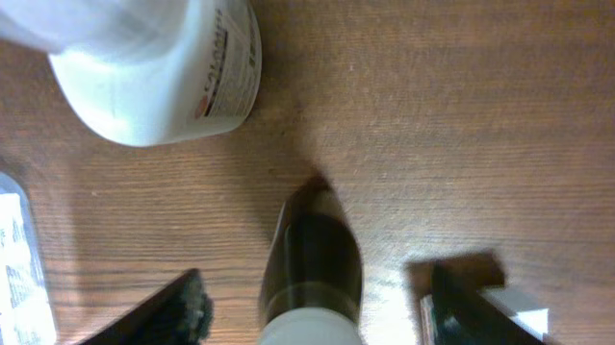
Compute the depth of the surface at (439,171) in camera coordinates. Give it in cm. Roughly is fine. 16 cm.
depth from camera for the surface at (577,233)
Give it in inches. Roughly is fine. 7 in.
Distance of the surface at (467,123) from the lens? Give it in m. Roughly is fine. 0.16 m.
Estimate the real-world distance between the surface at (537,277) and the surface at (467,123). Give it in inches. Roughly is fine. 4 in.
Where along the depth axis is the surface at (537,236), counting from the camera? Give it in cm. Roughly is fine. 17 cm.
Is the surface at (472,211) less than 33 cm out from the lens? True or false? True.
